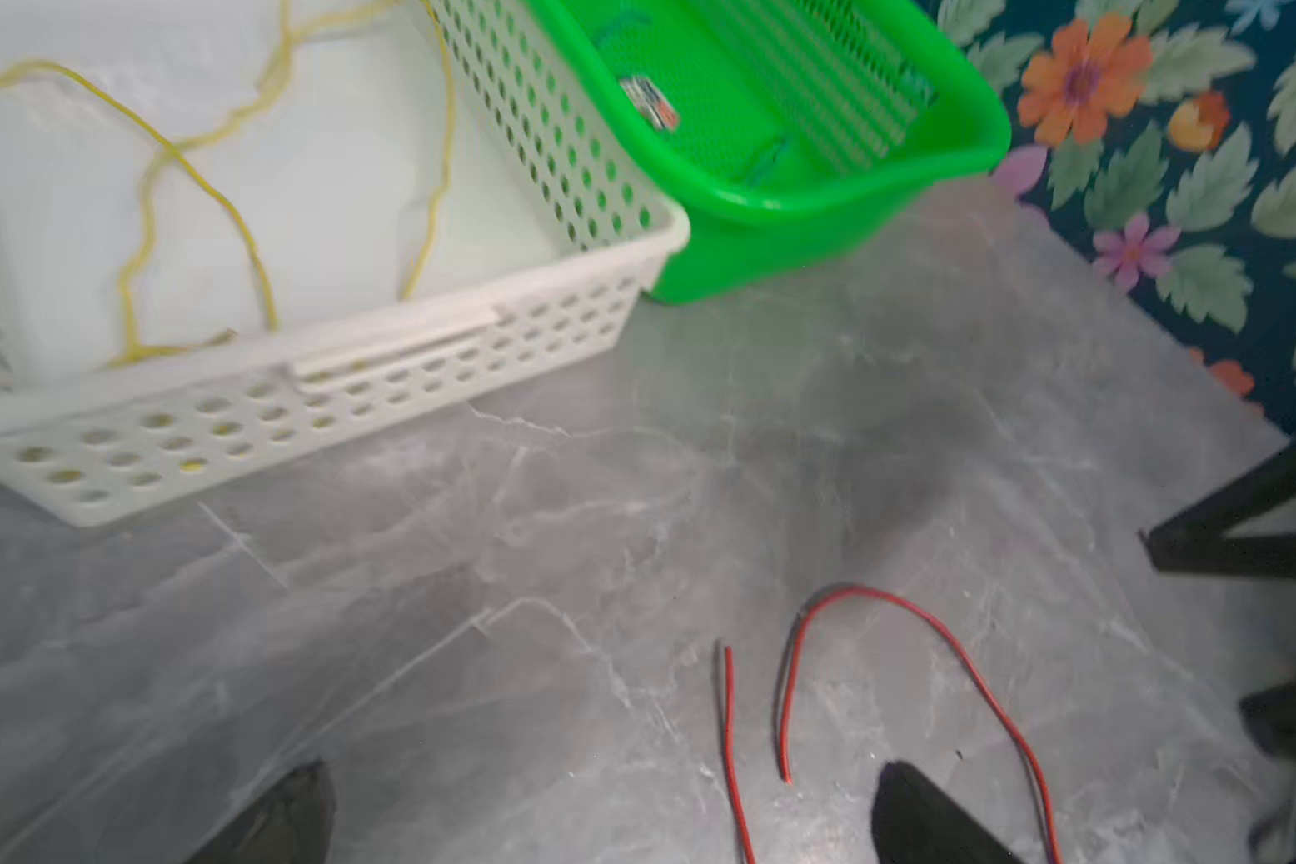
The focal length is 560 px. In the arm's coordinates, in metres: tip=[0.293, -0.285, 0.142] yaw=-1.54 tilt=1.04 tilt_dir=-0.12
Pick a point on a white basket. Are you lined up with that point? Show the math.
White basket: at (103, 442)
Where the gripper would land if it went straight down: (527, 820)
Error right in the image ≈ -0.144 m
Error up in the image ≈ 0.094 m
Image right, in the arm's axes = (cos(yaw), sin(yaw)) = (cos(-1.54), sin(-1.54)) = (0.031, -1.000)
Image up, in the arm's axes = (-sin(yaw), cos(yaw)) = (1.000, 0.031)
Move = error right * image right + error up * image up = -0.144 * (0.031, -1.000) + 0.094 * (1.000, 0.031) = (0.090, 0.147) m
New position = tip + move = (0.293, -0.285) + (0.090, 0.147) = (0.383, -0.138) m
Distance to move = sqrt(0.090^2 + 0.147^2) = 0.172 m
Lined up (within 0.02 m)? 0.172 >= 0.02, so no
